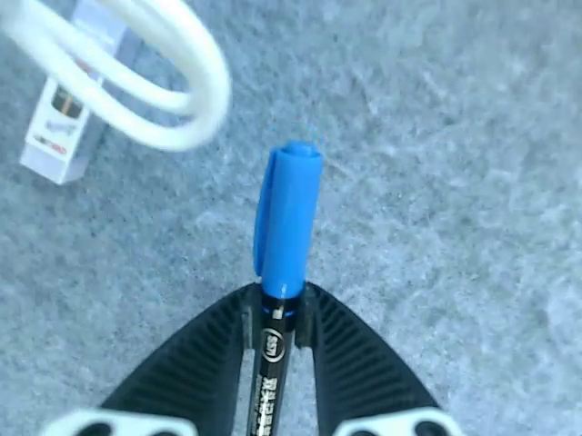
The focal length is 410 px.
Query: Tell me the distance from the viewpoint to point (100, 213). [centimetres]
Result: Depth: 15.6cm.
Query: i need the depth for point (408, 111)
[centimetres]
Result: The depth is 14.3cm.
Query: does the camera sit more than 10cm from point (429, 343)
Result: yes
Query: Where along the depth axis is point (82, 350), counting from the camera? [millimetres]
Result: 173mm from the camera.
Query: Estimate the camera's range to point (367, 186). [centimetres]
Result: Close to 15.0cm.
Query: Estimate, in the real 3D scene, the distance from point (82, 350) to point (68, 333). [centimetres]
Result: Best guess: 0.9cm.
